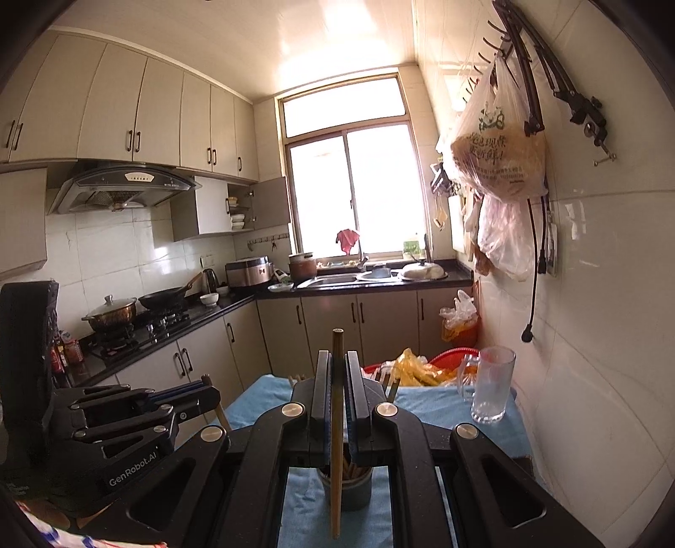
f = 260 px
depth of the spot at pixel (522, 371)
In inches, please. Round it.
25

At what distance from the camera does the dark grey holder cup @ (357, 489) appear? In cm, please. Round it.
28

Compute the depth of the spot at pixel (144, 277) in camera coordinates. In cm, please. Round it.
143

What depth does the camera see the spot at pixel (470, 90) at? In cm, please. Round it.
64

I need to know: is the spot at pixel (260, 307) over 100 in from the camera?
no

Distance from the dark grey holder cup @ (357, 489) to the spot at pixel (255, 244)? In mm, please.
2300

